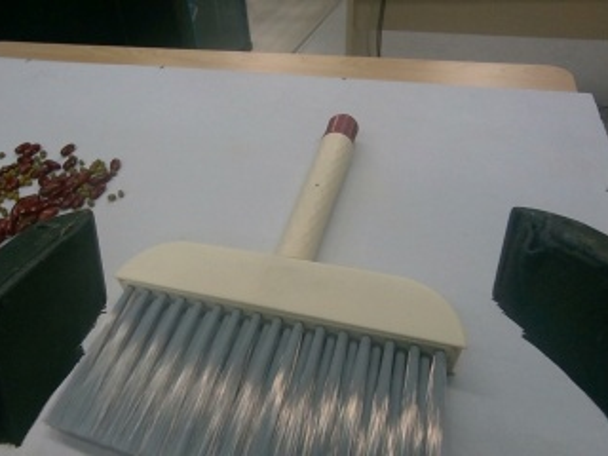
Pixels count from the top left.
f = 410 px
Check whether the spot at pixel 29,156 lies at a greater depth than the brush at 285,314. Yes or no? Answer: yes
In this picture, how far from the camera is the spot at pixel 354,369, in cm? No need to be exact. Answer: 17cm
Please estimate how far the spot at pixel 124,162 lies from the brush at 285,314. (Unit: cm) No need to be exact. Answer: 20cm
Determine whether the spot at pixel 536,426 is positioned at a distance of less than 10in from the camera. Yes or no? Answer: yes
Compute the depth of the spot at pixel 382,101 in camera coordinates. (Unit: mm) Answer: 356mm
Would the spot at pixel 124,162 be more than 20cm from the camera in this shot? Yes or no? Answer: yes
